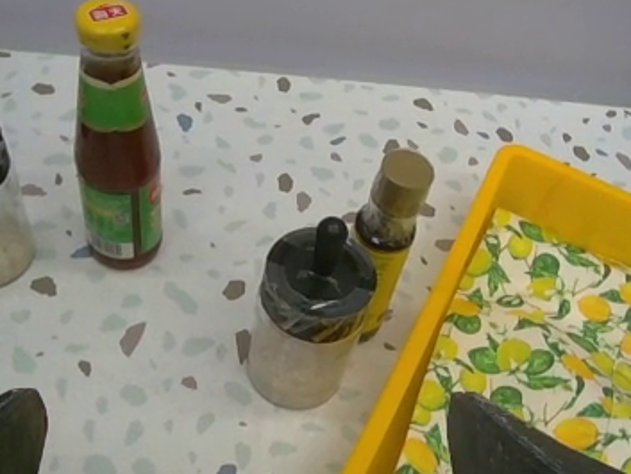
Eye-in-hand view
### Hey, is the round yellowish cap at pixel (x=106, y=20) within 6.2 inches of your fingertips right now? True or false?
false

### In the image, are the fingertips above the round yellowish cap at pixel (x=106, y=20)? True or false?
false

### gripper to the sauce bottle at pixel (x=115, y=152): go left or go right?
left

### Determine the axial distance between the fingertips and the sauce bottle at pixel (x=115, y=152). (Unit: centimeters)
25.1 centimeters

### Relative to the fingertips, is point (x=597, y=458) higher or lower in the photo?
lower

